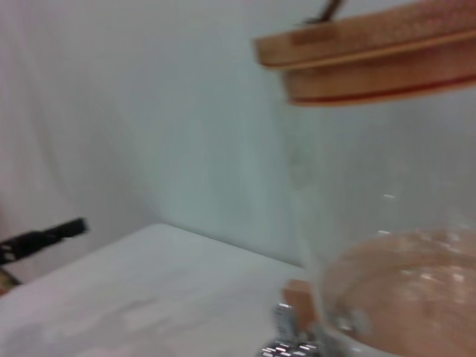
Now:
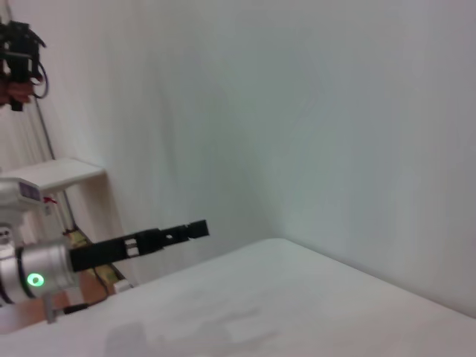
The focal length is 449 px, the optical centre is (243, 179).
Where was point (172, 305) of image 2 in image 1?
[51, 300]
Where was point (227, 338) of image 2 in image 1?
[104, 321]
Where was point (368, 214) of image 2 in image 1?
[227, 193]
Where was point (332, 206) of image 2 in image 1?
[199, 189]
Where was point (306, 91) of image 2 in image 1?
[163, 86]
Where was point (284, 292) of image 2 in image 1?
[159, 272]
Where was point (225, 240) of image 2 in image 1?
[112, 231]
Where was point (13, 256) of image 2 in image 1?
out of view
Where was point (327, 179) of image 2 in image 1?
[192, 165]
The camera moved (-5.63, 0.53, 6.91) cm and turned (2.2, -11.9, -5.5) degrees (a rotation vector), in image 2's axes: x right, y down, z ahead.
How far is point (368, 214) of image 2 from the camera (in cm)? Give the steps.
In image 1: (227, 193)
Lens distortion: small
Without the rotation = (227, 193) rotated by (-2.2, 11.9, 5.5) degrees = (319, 214)
Parallax in x = 319 - 368 = -49 px
Pixels from centre = 319 - 243 = 76 px
Depth = (focal length × move right - pixels from centre × move ahead) / parallax = (449 × (-5.63) - 76 × 6.91) / (-49) = (-2527.87 - 525.16) / (-49) = -3053.03 / (-49) = 62.3 cm
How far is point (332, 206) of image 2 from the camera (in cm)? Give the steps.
In image 1: (199, 189)
Lens distortion: small
Without the rotation = (199, 189) rotated by (-2.2, 11.9, 5.5) degrees = (291, 207)
Parallax in x = 291 - 332 = -41 px
Pixels from centre = 291 - 243 = 48 px
Depth = (focal length × move right - pixels from centre × move ahead) / parallax = (449 × (-5.63) - 48 × 6.91) / (-41) = (-2527.87 - 331.68) / (-41) = -2859.55 / (-41) = 69.7 cm
